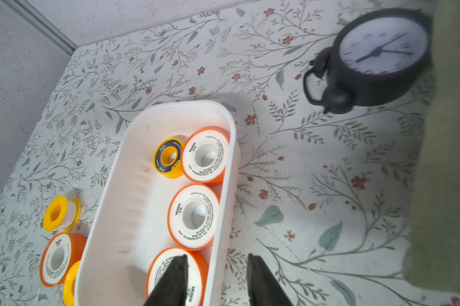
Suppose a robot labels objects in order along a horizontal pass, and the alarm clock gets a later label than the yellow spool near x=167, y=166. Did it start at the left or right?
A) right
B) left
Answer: B
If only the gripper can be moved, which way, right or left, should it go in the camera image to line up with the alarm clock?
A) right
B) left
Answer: A
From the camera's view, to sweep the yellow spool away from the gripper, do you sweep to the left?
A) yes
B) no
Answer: A
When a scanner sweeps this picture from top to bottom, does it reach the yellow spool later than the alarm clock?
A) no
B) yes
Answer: B
